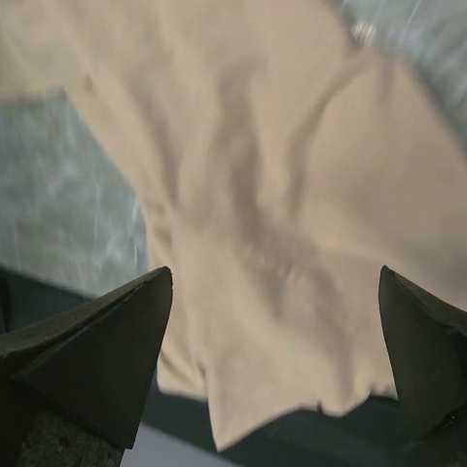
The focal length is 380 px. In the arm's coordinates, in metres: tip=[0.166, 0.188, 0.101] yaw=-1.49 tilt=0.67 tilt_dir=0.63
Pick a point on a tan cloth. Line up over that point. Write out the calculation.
Tan cloth: at (293, 164)
Spot straight below the gripper: (339, 217)
Offset right in the image ≈ -0.030 m
Offset up in the image ≈ 0.029 m
Image right, in the arm's axes = (cos(yaw), sin(yaw)) = (cos(-1.49), sin(-1.49)) = (0.081, -0.997)
Image up, in the arm's axes = (-sin(yaw), cos(yaw)) = (0.997, 0.081)
Move = offset right × image right + offset up × image up = -0.030 × (0.081, -0.997) + 0.029 × (0.997, 0.081) = (0.026, 0.032) m
New position = tip + move = (0.166, 0.188) + (0.026, 0.032) = (0.192, 0.220) m
Distance to move = √(0.026² + 0.032²) = 0.041 m
Lined up before moving (within 0.02 m)? 0.041 ≥ 0.02, so no
